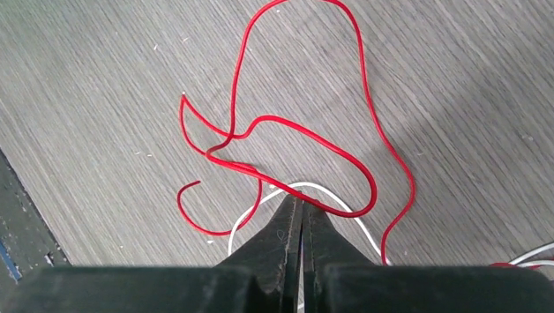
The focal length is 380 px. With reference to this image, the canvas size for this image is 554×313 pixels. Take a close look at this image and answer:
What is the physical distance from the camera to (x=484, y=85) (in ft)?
0.555

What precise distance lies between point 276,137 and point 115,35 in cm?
13.1

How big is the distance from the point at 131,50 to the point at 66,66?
0.061m

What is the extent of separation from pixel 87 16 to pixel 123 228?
0.148 meters

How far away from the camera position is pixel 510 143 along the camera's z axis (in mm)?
168

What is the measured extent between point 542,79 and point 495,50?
0.079 ft

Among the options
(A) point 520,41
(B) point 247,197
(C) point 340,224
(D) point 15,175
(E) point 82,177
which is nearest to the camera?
(A) point 520,41

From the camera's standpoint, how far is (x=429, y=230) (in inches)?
7.46

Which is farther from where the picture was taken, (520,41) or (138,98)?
(138,98)

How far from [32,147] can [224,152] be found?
174 mm

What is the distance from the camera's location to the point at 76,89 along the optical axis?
0.922ft

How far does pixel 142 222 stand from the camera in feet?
0.896

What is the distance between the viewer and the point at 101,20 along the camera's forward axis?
0.860 feet

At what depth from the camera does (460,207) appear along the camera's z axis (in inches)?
7.14

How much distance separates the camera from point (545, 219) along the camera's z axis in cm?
16.6

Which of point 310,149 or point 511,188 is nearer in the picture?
point 511,188

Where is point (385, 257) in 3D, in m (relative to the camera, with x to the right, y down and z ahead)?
(0.059, 0.054, 0.201)

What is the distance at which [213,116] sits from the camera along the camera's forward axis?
23.5cm

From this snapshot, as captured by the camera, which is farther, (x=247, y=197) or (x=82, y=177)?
(x=82, y=177)

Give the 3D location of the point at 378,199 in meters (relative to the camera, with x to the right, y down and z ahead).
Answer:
(0.054, 0.023, 0.198)

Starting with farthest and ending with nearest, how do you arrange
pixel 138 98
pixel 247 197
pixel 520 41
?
pixel 138 98
pixel 247 197
pixel 520 41

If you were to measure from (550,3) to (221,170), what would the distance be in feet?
0.618

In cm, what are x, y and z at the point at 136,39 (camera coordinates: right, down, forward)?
(-8.9, -7.5, 25.2)
